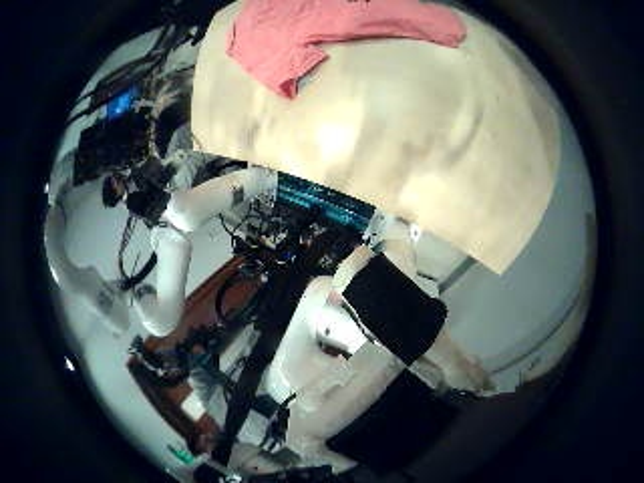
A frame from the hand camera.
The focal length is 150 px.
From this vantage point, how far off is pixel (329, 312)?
17.6 centimeters.
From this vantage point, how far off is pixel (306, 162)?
35.1 centimeters.
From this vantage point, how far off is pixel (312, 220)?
44.6 centimeters.
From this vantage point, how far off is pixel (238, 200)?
39.4 centimeters.
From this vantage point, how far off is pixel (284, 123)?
31.4 centimeters.
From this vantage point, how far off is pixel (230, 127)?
37.9 centimeters.
